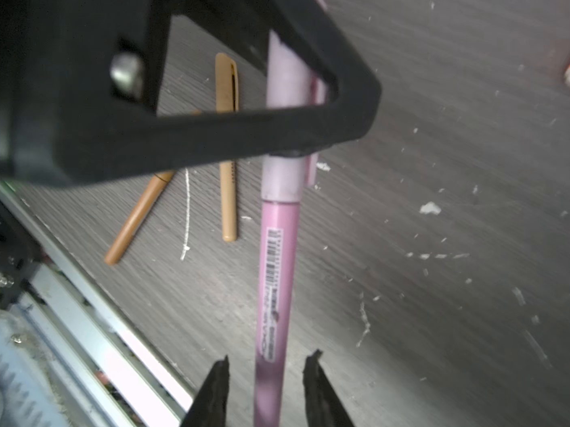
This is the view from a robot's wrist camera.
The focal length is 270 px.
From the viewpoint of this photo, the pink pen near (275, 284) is 8.2 cm away.
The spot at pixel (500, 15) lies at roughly 18.5 cm from the camera.
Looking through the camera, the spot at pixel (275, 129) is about 6.5 cm away.
